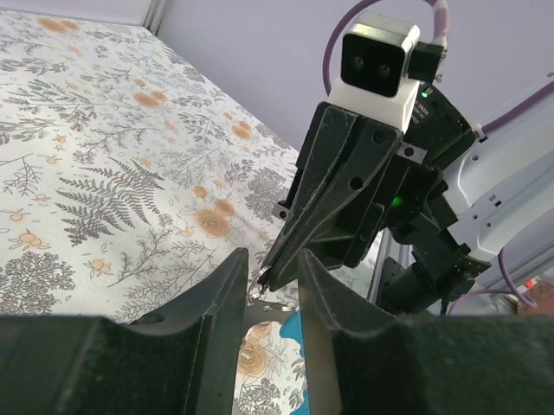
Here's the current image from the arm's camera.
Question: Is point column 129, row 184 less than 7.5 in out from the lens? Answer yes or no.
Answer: no

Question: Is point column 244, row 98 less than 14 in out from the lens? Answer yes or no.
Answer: no

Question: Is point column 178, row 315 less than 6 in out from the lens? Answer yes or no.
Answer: yes

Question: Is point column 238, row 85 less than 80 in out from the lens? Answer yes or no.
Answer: yes

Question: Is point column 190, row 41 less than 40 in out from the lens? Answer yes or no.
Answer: yes

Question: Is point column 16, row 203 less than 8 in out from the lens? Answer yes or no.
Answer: no

